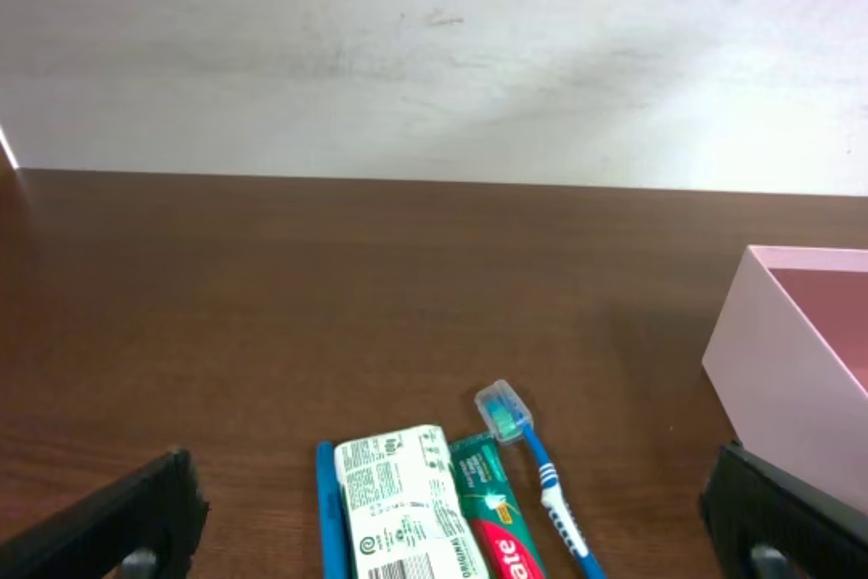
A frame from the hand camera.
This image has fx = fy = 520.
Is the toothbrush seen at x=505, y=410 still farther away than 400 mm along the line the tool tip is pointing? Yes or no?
No
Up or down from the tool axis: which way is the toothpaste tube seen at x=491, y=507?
Down
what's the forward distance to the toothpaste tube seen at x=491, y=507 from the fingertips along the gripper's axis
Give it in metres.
0.11 m
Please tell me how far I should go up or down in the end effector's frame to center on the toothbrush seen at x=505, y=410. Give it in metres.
0.12 m down
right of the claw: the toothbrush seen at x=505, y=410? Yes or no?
Yes
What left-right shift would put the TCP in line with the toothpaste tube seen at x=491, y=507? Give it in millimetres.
16 mm to the right
